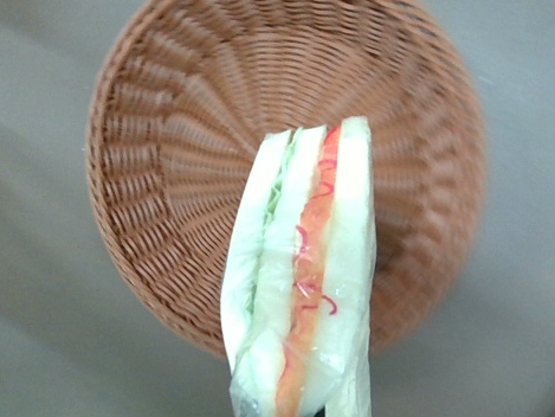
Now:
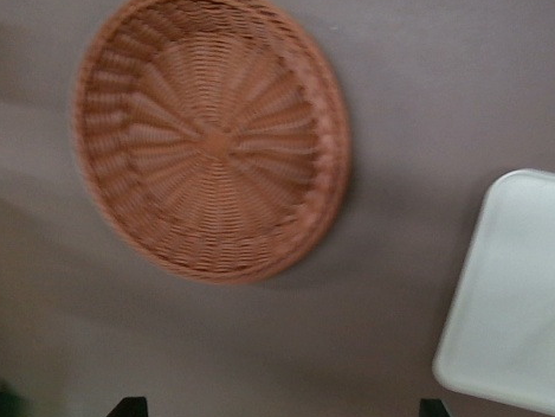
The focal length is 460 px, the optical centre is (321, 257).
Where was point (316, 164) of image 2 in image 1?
[407, 243]
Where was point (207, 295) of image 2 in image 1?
[197, 355]
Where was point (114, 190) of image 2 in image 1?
[122, 189]
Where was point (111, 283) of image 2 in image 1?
[75, 301]
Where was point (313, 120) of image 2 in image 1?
[421, 186]
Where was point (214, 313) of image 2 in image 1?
[198, 380]
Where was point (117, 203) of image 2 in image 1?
[121, 207]
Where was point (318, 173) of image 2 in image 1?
[407, 257]
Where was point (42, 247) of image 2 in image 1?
out of view
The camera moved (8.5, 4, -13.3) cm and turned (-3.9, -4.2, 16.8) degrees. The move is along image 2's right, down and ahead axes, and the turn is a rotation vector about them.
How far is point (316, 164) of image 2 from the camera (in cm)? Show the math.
Same point in image 1: (407, 243)
Lens distortion: small
Corrected for the turn = (407, 243) rotated by (3.9, 4.2, -16.8) degrees = (430, 182)
Disparity in x = 430 − 316 = 114 px
Pixels from centre = 430 − 321 = 109 px
Depth = (focal length × move right − pixels from centre × move ahead) / disparity = (460 × 8.5 − 109 × (-13.3)) / 114 = (3910 − (-1449.7)) / 114 = 5359.7 / 114 = 47.0 cm
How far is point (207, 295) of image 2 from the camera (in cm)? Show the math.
Same point in image 1: (197, 355)
Lens distortion: small
Corrected for the turn = (197, 355) rotated by (3.9, 4.2, -16.8) degrees = (262, 348)
Disparity in x = 262 − 207 = 55 px
Pixels from centre = 262 − 321 = -59 px
Depth = (focal length × move right − pixels from centre × move ahead) / disparity = (460 × 8.5 − (-59) × (-13.3)) / 55 = (3910 − 784.7) / 55 = 3125.3 / 55 = 56.8 cm
